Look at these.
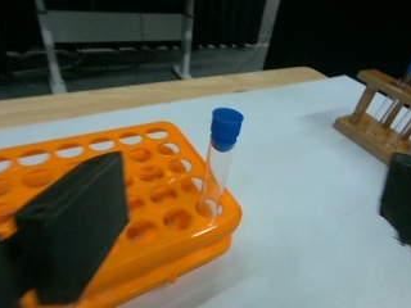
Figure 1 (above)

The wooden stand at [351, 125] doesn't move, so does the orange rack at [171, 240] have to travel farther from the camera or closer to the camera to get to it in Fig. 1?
farther

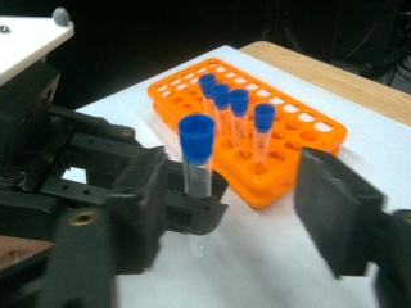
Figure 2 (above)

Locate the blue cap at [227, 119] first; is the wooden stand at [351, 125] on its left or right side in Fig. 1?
right

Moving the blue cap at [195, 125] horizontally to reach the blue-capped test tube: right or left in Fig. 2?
right

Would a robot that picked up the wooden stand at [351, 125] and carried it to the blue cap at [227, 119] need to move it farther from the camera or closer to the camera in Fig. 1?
closer

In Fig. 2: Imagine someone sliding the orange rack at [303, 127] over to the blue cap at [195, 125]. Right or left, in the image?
left

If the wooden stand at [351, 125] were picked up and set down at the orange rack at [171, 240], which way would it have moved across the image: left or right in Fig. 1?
left

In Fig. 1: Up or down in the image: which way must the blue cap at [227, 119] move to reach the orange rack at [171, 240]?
down

